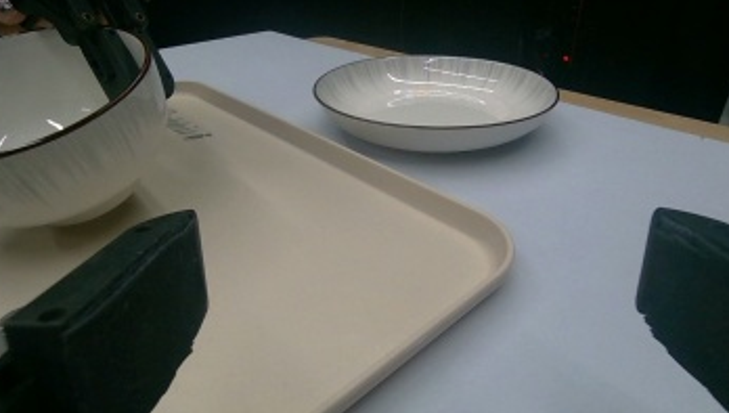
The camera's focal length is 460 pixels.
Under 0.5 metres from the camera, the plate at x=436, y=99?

Yes.

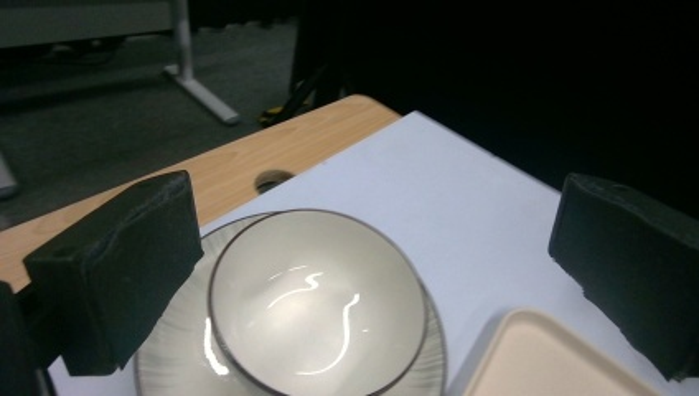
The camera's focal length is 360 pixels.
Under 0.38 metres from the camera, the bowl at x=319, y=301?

Yes.

